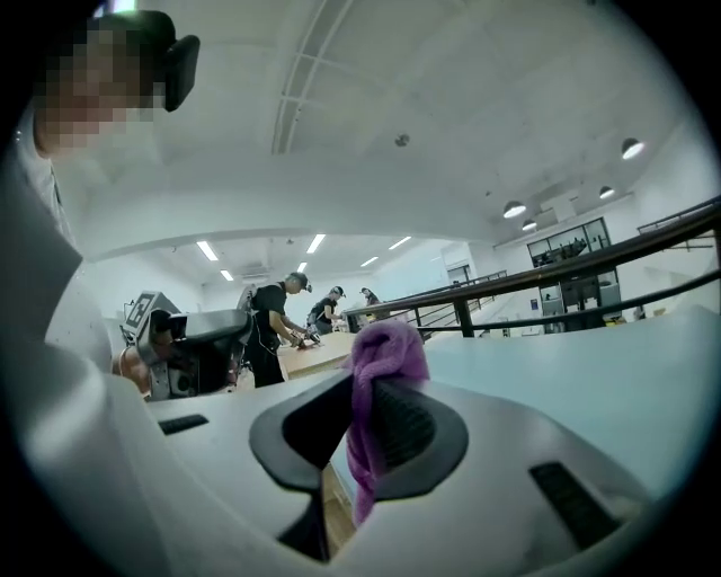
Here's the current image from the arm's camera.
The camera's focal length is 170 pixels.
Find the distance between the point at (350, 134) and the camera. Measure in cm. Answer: 213.1 cm
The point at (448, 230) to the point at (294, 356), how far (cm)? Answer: 402.6 cm
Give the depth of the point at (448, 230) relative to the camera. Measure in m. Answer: 3.679 m
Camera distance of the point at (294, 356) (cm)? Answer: 127.0 cm
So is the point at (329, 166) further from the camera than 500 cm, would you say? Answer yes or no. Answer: No
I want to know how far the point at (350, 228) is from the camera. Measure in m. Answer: 2.422 m
